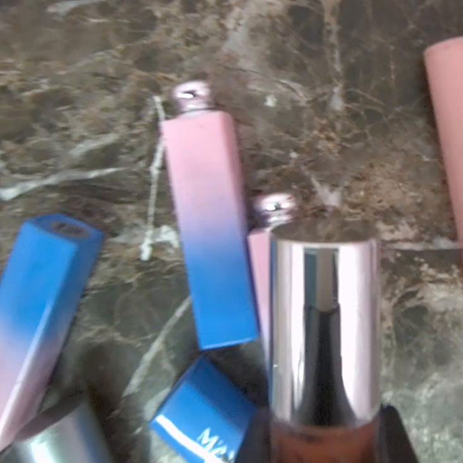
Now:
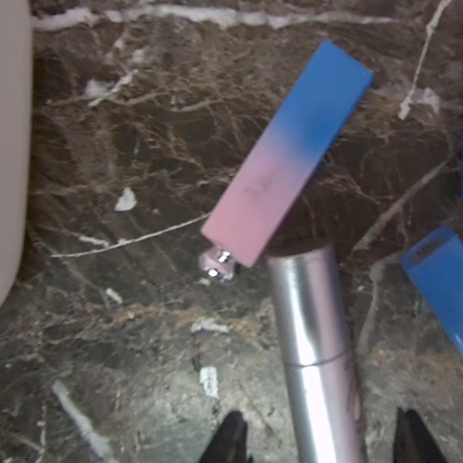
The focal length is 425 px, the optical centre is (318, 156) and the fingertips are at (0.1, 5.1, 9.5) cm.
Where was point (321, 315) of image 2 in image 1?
out of view
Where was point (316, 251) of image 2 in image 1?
[65, 419]
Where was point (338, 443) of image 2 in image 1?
out of view
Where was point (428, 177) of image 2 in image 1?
[181, 310]
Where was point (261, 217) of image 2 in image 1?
out of view
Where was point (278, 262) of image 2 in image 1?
[24, 444]
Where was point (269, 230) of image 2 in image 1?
[4, 416]
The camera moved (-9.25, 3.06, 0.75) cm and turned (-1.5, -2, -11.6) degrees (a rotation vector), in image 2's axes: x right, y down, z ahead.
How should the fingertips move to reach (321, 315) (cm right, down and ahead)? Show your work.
Same point in image 1: out of view, so can't triangulate
Depth: about 13.3 cm
Right of the camera: about 0.1 cm
Down from the camera: about 4.6 cm
Offset = (right, down, depth) - fingertips = (0.1, 4.6, 13.3) - (0.1, 5.1, 9.5) = (0.0, -0.5, 3.8) cm
Would the fingertips close on that exact spot? no
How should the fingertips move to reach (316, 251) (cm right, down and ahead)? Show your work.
Same point in image 1: (65, 419)
Lens distortion: small
Without the rotation = (65, 419) rotated by (1.5, 2, 11.6) degrees = (43, 346)
Shift in x = 43 - 316 = -273 px
Pixels from centre = 43 - 318 = -275 px
Depth = (focal length * move right - pixels from centre * move ahead) / shift = (425 * (-9.25) - (-275) * 0.75) / (-273) = (-3931.25 - (-206.25)) / (-273) = -3725 / (-273) = 13.6 cm
Right of the camera: about -0.1 cm
Down from the camera: about 2.8 cm
Offset = (right, down, depth) - fingertips = (-0.1, 2.8, 13.6) - (0.1, 5.1, 9.5) = (-0.2, -2.3, 4.1) cm
Would the fingertips close on that exact spot? no
